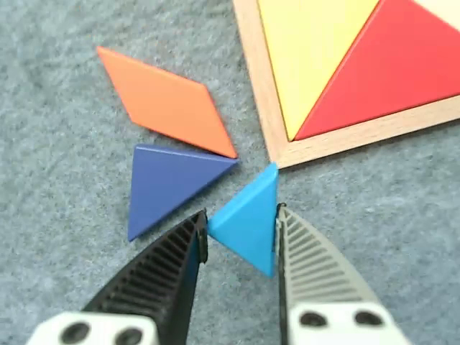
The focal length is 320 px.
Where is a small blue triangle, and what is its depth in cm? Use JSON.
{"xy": [168, 176], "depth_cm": 14.8}
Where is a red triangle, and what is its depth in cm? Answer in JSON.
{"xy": [399, 66], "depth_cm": 13.4}
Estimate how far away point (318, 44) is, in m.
0.132
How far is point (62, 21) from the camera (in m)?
0.143
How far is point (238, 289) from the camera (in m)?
0.171
